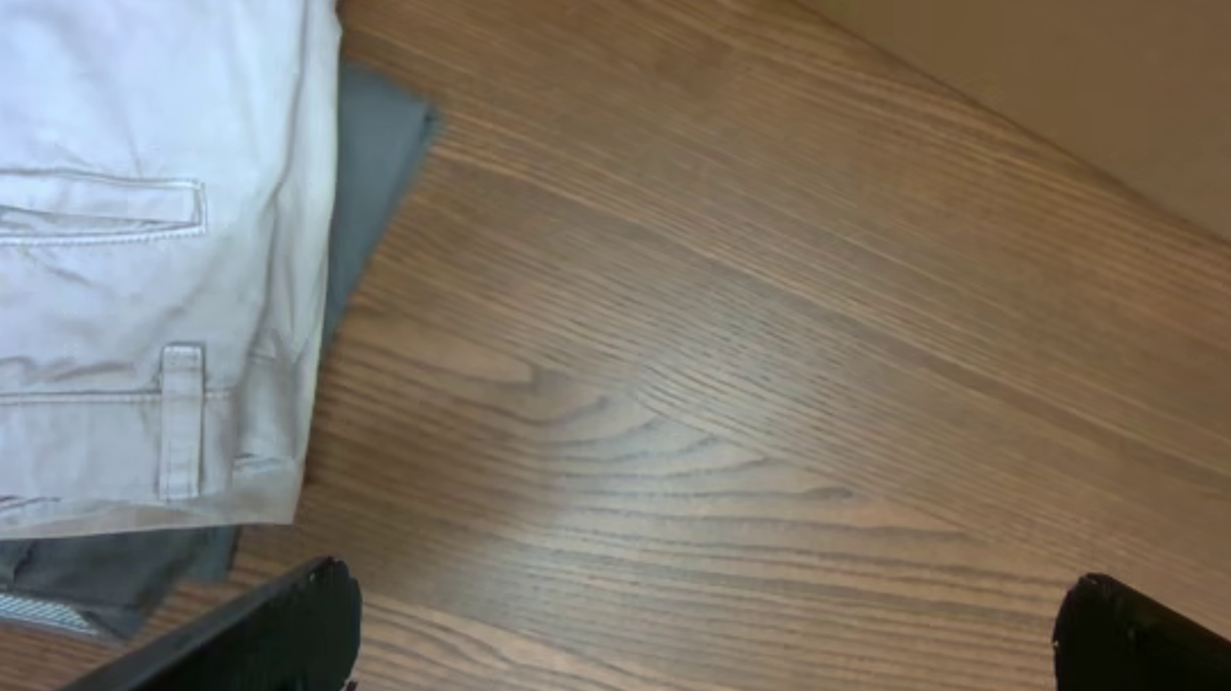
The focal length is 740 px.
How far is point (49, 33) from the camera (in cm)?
26.2
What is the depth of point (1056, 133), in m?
0.462
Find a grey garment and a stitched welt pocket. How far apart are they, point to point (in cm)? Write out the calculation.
Grey garment: pixel (85, 587), depth ≈ 27.8 cm
Stitched welt pocket: pixel (44, 208), depth ≈ 25.8 cm
Gap across the image ≈ 14.0 cm
Depth gap = 27.8 − 25.8 = 2.0 cm
Total distance = √(gap across the image² + depth gap²) = √(14.0² + 2.0²) = 14.1 cm
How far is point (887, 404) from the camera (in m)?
0.426
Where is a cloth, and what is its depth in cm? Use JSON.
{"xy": [160, 26], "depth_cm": 27.1}
